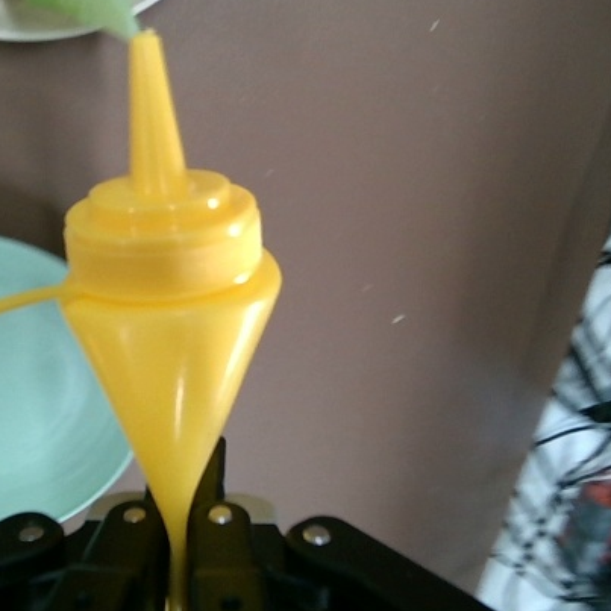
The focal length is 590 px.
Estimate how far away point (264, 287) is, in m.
0.110
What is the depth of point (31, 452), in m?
0.348
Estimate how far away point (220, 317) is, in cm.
10.4
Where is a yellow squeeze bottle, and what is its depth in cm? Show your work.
Pixel: (175, 279)
Edges: (85, 353), (280, 284)
Span in pixels = √((280 − 85)² + (353 − 284)²) = 207 px
Actual span ≈ 3.9 cm
Distance = focal length × actual span ÷ span in pixels = 590 × 3.9 ÷ 207 = 11.1 cm
